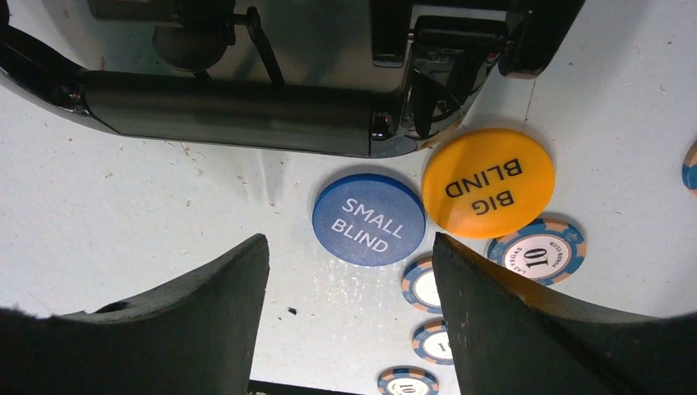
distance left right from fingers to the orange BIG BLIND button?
Should be 53 mm to the right.
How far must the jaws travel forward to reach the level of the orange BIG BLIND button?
Estimated 7 mm.
